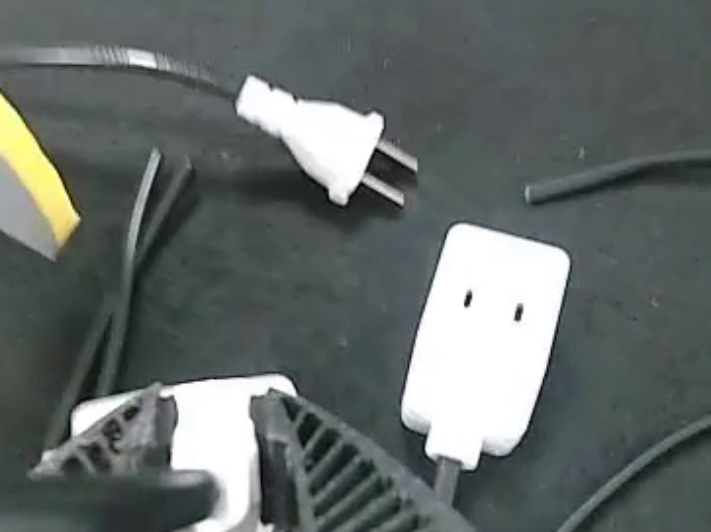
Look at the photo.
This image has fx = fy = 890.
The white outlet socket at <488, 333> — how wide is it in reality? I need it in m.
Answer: It's about 0.029 m across.
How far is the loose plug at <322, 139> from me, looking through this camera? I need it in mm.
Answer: I'd estimate 235 mm.
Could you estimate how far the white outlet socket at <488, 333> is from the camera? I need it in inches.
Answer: It's 7.9 in away.
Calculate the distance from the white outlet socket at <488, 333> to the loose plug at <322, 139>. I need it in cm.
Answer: Roughly 7.0 cm.
